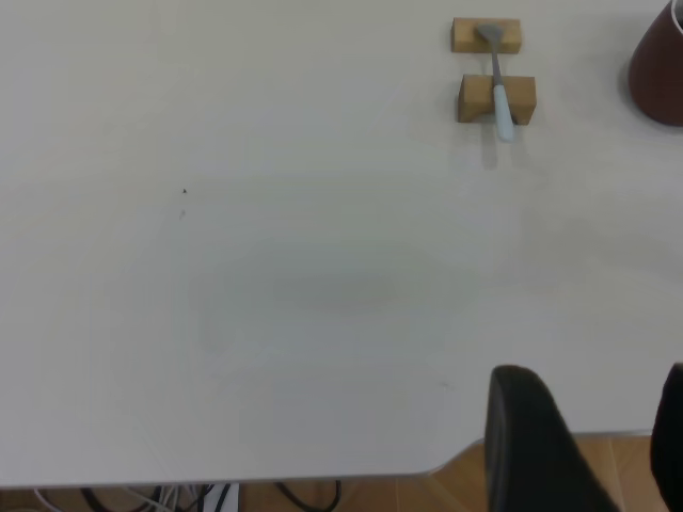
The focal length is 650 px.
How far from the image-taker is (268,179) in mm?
554

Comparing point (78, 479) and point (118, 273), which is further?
point (118, 273)

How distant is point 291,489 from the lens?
1.195 meters

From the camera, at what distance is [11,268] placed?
20.40 inches

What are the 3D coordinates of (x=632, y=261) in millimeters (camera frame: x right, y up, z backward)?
(223, 2, -519)

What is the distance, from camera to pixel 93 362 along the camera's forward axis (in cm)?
48.4

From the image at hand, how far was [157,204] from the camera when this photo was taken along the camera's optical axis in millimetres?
544

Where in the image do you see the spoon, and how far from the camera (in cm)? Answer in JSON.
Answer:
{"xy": [498, 86], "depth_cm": 54.8}

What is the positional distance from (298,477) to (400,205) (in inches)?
9.06

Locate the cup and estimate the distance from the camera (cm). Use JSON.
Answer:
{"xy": [656, 59], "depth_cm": 54.0}

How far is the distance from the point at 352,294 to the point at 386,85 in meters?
0.211

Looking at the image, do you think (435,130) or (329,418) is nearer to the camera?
(329,418)

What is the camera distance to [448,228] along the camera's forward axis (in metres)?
0.533

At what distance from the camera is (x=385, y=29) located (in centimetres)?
62.9

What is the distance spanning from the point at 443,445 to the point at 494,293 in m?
0.124

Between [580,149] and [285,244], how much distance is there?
267mm

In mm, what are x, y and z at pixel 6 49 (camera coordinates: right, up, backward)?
(-320, 202, -619)

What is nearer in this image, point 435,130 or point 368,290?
point 368,290

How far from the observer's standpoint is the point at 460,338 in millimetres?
491
